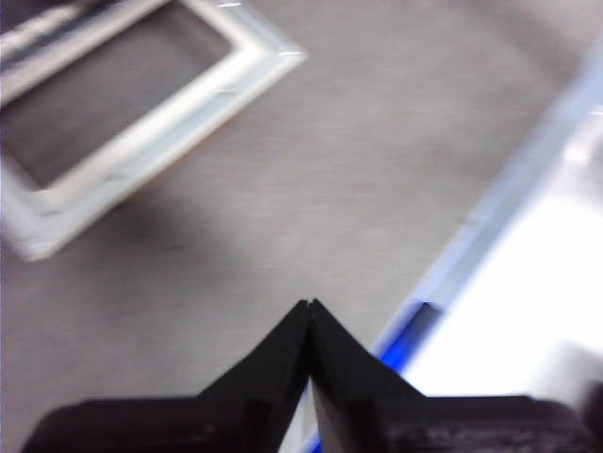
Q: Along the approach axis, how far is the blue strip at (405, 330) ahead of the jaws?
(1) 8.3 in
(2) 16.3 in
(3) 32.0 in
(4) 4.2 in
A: 1
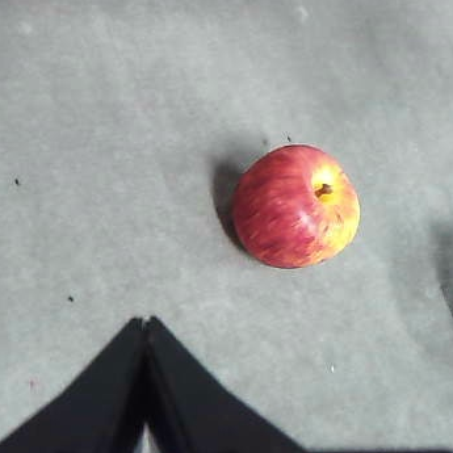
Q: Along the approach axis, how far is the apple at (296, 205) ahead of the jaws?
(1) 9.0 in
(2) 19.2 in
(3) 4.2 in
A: 1
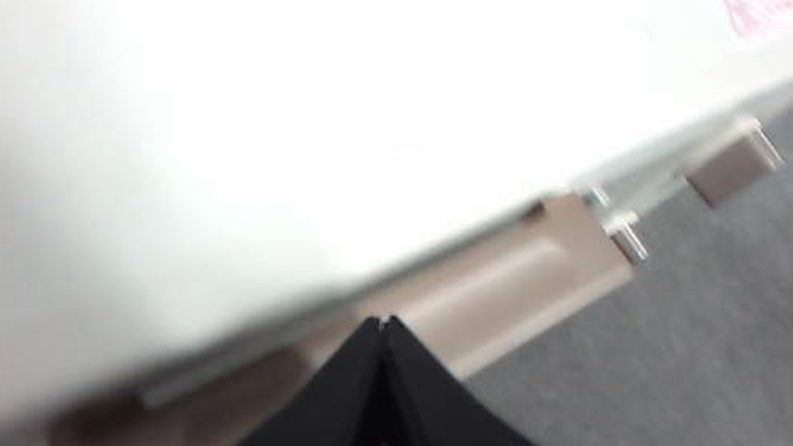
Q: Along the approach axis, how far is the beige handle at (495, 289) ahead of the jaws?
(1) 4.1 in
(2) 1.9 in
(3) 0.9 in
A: 2
